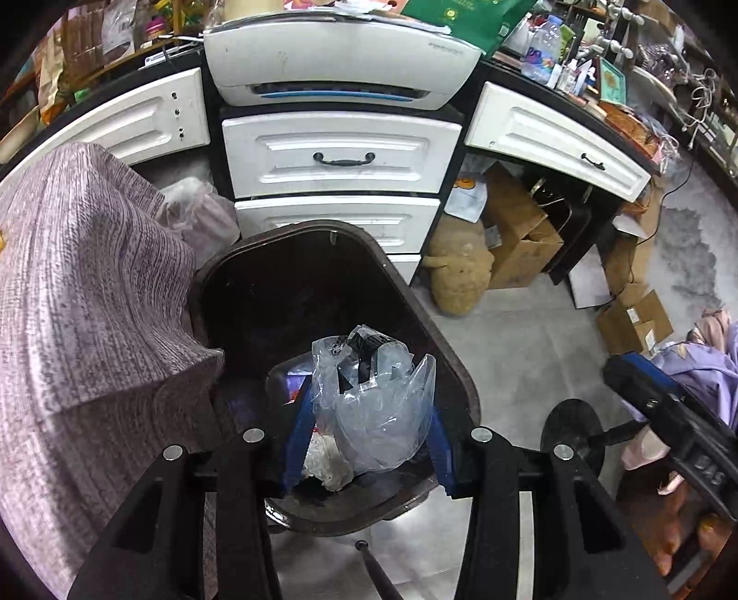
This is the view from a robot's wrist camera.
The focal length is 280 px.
What's the spatial distance between the spot at pixel 305,266 and the spot at pixel 587,444? [cm]
104.3 cm
What's the range from the camera to the spot at pixel 587,444? [cm]
68.4 cm
Find the depth of the spot at pixel 217,280. [cm]
27.3 cm
the depth at the spot at pixel 280,281? [cm]
34.9 cm
From where this photo was taken, how far away is the spot at pixel 597,203? [cm]
77.2 cm
The spot at pixel 305,266 and the spot at pixel 419,480: which one is nearer to the camera?
the spot at pixel 419,480
Report the depth value at the spot at pixel 182,382. [cm]
13.7 cm
